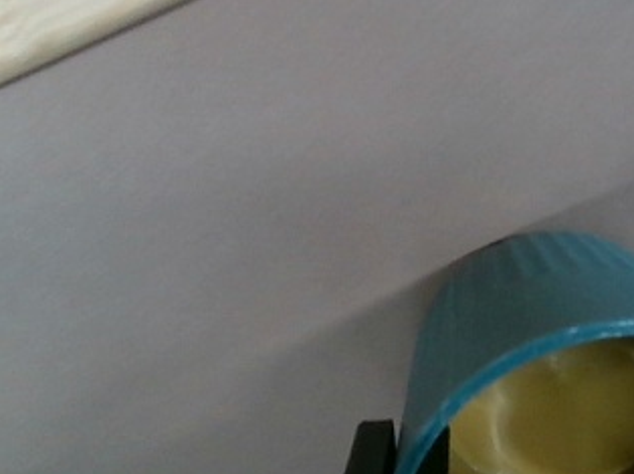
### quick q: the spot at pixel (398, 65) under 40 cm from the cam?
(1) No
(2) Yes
(2)

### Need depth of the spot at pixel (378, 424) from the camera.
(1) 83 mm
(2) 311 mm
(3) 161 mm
(3)

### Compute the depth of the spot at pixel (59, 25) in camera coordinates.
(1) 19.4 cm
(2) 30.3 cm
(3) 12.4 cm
(1)

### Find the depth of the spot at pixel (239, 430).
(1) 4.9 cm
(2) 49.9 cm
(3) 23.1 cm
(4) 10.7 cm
(3)

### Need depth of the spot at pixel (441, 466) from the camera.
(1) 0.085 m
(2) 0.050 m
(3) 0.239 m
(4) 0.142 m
(4)

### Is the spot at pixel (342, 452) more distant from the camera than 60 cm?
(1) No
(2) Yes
(1)

